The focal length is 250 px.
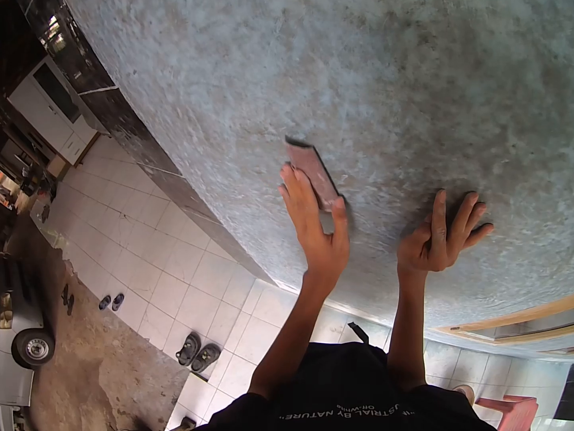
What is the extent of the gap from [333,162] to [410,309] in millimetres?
250

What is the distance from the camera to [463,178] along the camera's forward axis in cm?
18.8

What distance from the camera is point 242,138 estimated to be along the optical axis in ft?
0.939

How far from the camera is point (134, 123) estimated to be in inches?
13.77

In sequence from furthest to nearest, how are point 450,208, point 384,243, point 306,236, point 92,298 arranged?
point 92,298 > point 384,243 > point 306,236 > point 450,208

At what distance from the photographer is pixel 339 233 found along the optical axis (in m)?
0.304

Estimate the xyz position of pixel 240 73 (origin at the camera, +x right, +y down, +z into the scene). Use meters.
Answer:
(-0.042, -0.130, 0.193)

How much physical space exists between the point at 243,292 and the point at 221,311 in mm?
217

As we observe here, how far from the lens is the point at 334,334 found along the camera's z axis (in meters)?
1.438

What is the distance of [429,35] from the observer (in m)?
0.101

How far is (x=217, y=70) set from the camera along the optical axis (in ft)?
0.646

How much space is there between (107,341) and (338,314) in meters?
2.191

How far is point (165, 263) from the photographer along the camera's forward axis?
1.870m

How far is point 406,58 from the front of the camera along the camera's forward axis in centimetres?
12.4

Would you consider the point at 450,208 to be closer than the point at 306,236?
Yes

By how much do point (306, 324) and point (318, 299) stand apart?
0.050 meters

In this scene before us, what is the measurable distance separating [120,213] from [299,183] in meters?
2.666

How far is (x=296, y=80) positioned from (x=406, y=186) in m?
0.156

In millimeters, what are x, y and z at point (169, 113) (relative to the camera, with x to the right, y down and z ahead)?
(-158, -140, 286)

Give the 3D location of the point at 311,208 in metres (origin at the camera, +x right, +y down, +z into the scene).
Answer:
(0.029, -0.008, 0.289)

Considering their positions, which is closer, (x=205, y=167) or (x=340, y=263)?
(x=340, y=263)

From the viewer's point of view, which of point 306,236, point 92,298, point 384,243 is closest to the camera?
point 306,236
